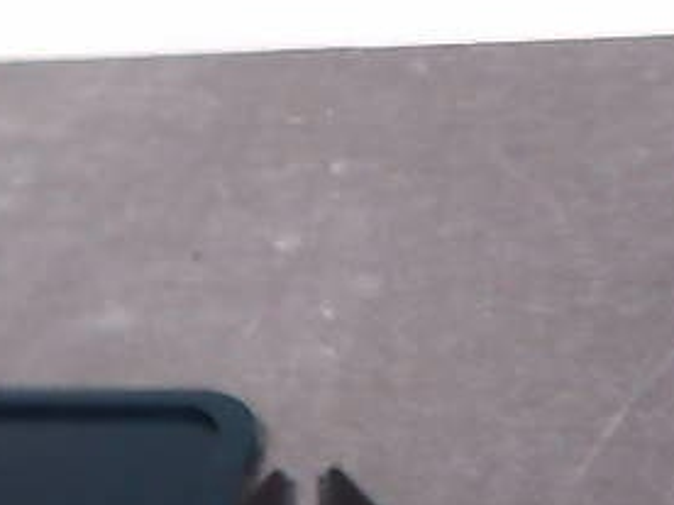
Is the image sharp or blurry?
The image is rather blurry, with little fine detail visible.

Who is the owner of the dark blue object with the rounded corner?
The photo does not show who owns it, so I cannot tell.

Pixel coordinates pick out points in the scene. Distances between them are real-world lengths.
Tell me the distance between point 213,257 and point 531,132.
~19.8 cm.

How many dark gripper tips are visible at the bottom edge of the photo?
Two dark gripper tips are visible at the bottom edge.

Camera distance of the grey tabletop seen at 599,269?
~45.4 cm.

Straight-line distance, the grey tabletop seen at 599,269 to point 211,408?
~17.7 cm.

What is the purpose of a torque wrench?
A torque wrench is used to tighten a fastener to a specified torque.

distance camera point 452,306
~43.5 cm.

